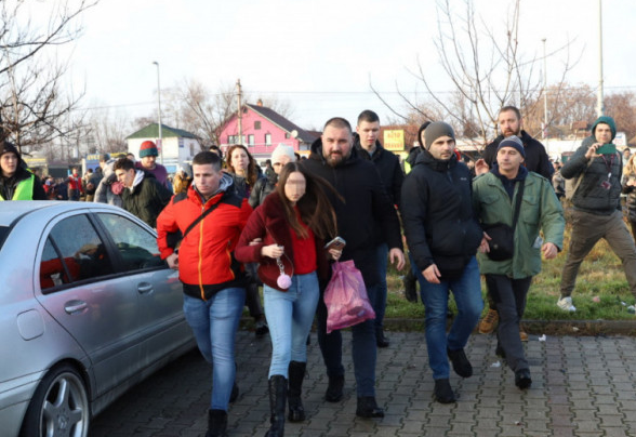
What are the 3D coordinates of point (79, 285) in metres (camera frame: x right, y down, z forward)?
(-1.46, 0.41, 4.45)

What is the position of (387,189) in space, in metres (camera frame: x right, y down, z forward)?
(0.56, -0.23, 5.76)

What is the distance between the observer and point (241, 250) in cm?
446

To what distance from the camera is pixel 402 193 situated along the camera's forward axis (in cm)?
520

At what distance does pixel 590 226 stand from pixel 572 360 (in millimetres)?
1767

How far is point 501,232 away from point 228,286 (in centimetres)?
215

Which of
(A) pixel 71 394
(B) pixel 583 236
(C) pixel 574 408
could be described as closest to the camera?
(A) pixel 71 394

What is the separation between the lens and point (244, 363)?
648cm

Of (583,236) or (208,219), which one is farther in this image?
(583,236)

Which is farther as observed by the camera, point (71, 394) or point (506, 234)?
point (506, 234)

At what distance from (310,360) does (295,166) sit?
98.1 inches

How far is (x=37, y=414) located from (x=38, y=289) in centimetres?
69

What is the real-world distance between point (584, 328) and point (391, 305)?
6.78ft

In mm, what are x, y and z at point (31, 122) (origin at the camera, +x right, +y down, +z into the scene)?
(-4821, -1613, 12244)

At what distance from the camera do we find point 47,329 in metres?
3.93

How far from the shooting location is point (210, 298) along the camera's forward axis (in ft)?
15.2

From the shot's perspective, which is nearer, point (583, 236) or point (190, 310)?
point (190, 310)

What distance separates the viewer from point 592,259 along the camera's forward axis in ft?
36.7

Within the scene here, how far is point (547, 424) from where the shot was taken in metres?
4.72

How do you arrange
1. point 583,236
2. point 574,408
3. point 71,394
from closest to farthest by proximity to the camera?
point 71,394, point 574,408, point 583,236

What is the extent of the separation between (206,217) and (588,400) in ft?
9.87

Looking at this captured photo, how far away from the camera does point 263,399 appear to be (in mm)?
5481

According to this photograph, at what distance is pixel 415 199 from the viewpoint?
509 centimetres
